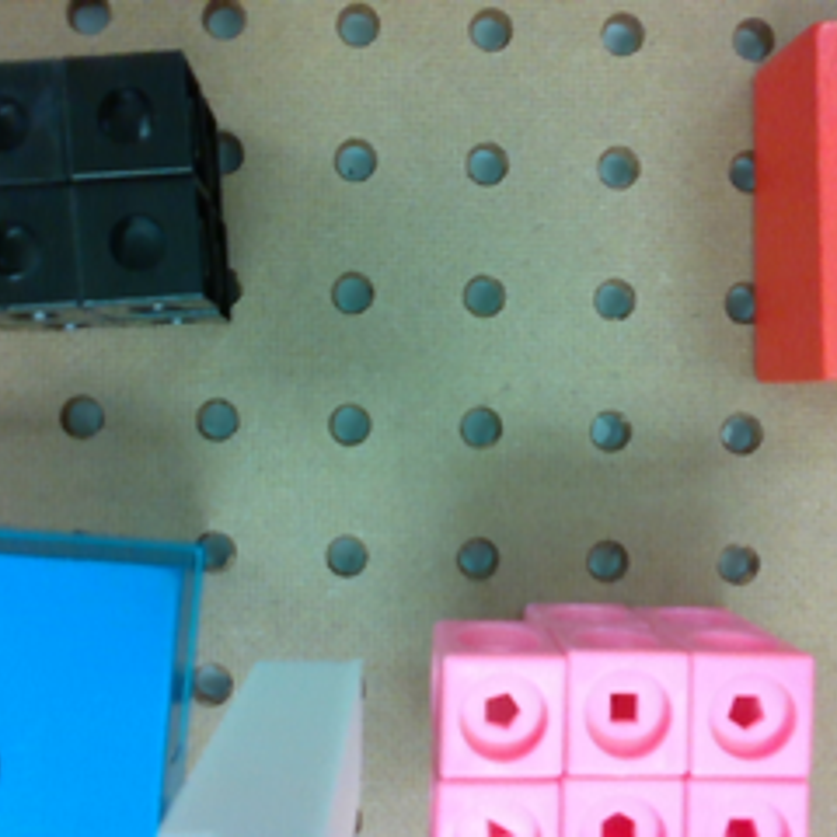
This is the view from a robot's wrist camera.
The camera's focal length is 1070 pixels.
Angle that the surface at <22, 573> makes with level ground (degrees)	2
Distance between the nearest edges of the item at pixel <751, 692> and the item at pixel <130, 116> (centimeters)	11
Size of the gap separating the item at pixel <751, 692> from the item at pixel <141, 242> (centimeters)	9
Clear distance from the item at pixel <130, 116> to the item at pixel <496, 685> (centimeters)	8
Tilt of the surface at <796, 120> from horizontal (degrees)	89
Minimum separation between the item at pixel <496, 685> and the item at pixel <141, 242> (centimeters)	6
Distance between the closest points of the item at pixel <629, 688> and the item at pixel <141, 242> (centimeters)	8
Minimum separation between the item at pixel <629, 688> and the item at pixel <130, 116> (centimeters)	9
